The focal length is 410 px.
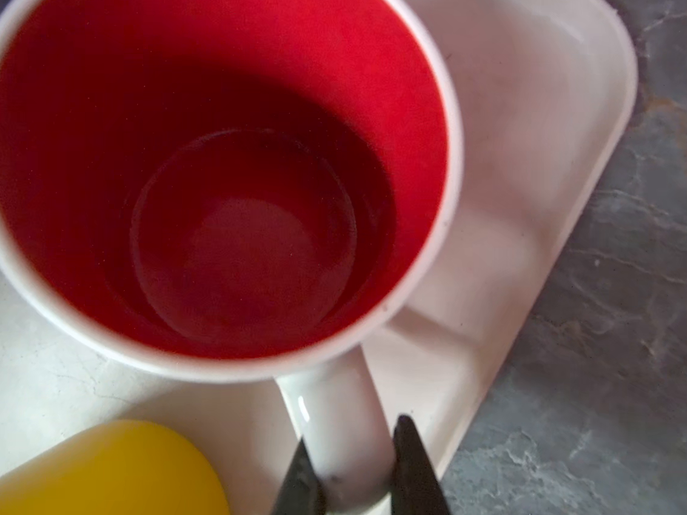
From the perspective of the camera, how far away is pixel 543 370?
6.05 inches

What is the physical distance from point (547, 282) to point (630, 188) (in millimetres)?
44

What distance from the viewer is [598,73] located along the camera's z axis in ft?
0.465

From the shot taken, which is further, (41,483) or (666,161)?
(666,161)

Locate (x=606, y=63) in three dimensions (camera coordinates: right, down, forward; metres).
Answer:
(0.094, -0.065, 0.139)

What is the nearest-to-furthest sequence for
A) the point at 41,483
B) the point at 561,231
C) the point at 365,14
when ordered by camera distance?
the point at 365,14, the point at 41,483, the point at 561,231

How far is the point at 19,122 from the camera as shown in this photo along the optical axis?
6.5 centimetres

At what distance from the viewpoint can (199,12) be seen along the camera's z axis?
79 millimetres

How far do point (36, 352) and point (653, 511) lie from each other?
0.802ft

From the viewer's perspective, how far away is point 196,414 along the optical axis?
16.9 centimetres

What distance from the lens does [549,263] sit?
14.1cm

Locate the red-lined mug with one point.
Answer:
(208, 143)

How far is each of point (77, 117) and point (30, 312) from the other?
13.6cm

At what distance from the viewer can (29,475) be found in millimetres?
122

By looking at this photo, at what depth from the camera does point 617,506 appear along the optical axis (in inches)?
6.00

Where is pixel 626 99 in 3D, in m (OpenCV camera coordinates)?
(0.096, -0.050, 0.133)

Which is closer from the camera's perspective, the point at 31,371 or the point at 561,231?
the point at 561,231

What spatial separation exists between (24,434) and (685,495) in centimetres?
25.5
